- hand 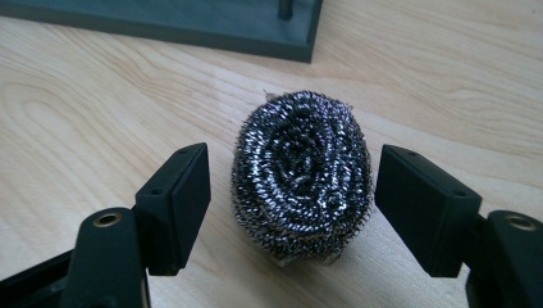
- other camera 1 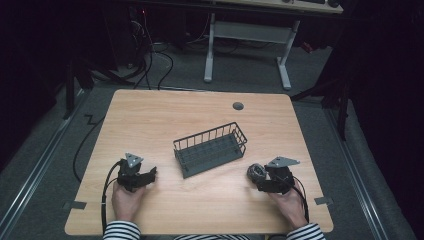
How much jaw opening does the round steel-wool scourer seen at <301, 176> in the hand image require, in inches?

1.9 inches

